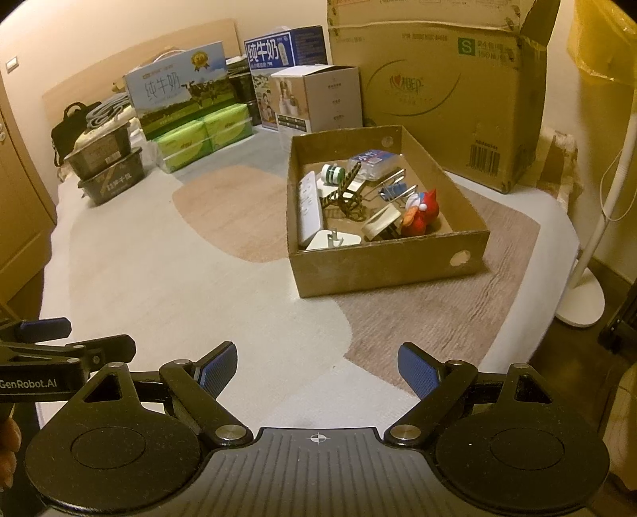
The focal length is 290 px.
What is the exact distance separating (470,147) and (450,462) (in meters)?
0.506

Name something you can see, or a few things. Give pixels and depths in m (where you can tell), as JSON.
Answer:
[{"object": "clear plastic case", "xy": [372, 159]}, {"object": "large cardboard carton", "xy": [438, 79], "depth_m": 0.380}, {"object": "white fan stand", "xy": [589, 278]}, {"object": "white plug adapter", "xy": [332, 238]}, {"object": "white power strip", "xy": [308, 210], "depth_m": 0.388}, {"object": "green-and-white spool", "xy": [332, 173], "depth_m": 0.462}]

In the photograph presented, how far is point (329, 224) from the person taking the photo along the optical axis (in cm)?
41.1

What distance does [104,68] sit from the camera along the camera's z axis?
1048 mm

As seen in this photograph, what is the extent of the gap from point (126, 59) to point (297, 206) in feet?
5.641

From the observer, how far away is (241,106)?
0.692 m

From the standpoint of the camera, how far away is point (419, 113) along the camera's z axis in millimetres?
452

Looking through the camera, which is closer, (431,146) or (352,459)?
(352,459)

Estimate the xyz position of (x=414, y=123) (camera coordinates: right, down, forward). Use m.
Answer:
(0.179, -0.279, 0.478)

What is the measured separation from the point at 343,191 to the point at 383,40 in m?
0.319

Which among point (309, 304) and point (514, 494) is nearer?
point (514, 494)

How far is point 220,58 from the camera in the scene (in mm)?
611

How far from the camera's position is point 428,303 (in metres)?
0.297

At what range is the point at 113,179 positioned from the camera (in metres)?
0.621

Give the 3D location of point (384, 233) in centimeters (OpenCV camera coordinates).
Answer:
(8.5, -5.3, 36.9)

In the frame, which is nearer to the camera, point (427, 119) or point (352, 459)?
point (352, 459)

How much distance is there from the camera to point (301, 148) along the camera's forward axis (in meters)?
0.527

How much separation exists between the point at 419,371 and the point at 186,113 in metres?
0.813
